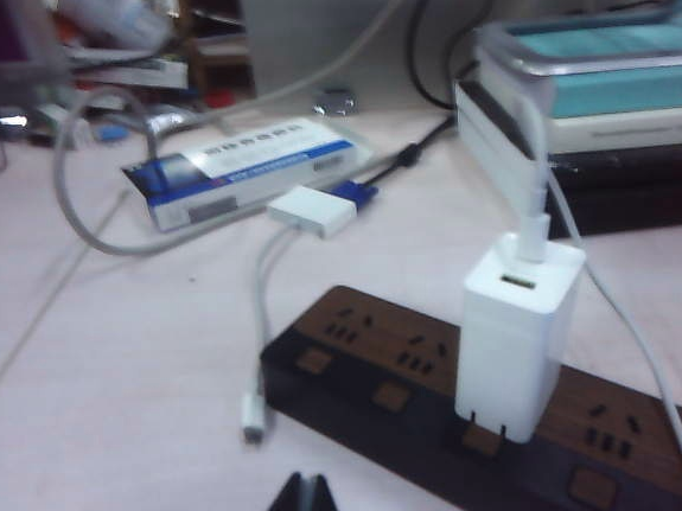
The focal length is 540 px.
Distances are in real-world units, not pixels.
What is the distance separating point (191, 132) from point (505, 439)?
0.508m

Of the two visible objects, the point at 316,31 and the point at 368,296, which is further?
the point at 316,31

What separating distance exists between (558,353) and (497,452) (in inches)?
1.78

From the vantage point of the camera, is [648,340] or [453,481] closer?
[453,481]

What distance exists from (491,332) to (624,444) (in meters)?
0.075

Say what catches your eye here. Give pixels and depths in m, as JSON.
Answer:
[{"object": "small white rectangular plastic charger", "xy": [517, 334], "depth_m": 0.184}, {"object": "long matte black power strip", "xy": [421, 407], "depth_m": 0.229}]

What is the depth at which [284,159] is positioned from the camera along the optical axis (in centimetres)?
47.5

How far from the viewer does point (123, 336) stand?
331 millimetres

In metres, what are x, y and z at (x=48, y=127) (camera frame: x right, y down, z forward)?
(-0.322, -0.141, 0.610)

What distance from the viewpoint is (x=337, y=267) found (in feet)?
1.228

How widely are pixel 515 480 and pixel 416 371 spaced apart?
0.211 feet

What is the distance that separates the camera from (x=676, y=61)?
1.243ft

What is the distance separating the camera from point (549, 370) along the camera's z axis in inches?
8.04

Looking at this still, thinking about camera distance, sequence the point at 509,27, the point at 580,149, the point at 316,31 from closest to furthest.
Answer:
the point at 580,149 < the point at 509,27 < the point at 316,31

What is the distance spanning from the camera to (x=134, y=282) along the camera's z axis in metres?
0.376

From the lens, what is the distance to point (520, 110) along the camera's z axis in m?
0.421

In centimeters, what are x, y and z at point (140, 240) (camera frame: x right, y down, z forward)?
(-15.5, -1.2, 42.4)

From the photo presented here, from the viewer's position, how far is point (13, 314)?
1.167 feet
